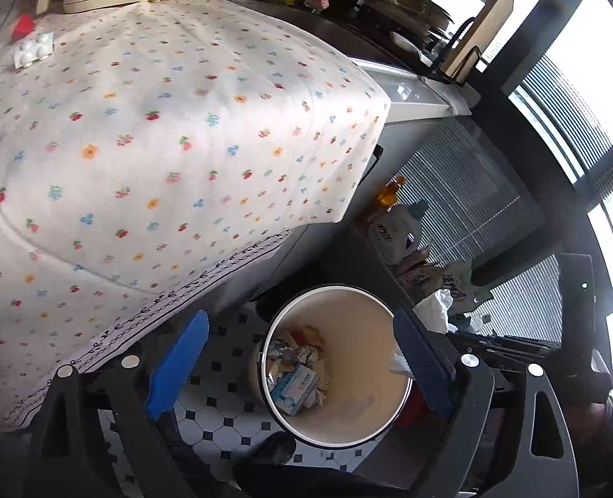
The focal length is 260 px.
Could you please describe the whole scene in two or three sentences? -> A white cloth with a small, colourful floral print covers a surface on the left, and below it an open, round, cream-coloured bin with some rubbish inside stands on a patterned tile floor. Bottles and other items are gathered near the bin, with a counter and slatted blinds towards the right. Dark gripper fingers, one with a blue pad, reach in from the bottom, and a crumpled white item is next to the right-hand one.
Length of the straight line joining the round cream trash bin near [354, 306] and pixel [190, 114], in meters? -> Approximately 0.371 metres.
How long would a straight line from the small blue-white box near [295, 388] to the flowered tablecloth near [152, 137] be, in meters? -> Approximately 0.494 metres.
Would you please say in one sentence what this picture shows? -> The picture shows a gripper's view of an open bin with rubbish in it, on a tiled floor beside a surface covered with a floral cloth.
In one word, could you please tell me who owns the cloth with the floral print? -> Unknown.
